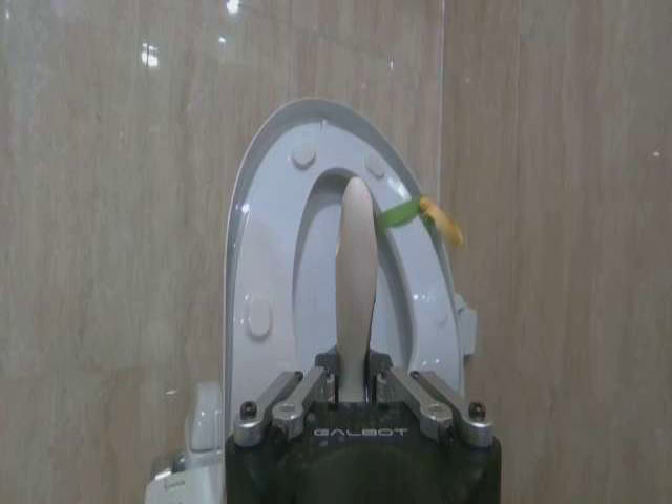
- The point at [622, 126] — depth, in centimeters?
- The depth is 63.9 cm.
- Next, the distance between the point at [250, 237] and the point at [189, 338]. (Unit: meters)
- Somewhere around 0.352 m.
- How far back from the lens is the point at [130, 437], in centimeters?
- Maybe 68.5 cm.
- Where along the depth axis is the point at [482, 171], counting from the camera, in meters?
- Looks like 0.923 m.
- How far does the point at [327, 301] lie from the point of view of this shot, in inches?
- Roughly 22.5 in from the viewpoint.
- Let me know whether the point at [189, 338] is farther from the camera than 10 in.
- Yes
